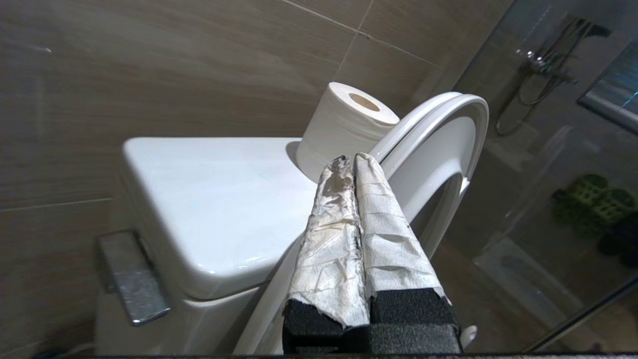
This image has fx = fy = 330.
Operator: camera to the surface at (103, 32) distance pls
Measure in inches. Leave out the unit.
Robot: 13.6
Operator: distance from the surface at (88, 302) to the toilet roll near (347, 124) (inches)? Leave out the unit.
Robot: 20.9
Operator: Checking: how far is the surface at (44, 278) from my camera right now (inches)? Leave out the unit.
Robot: 17.9
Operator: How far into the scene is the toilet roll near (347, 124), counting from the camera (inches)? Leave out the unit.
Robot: 13.7
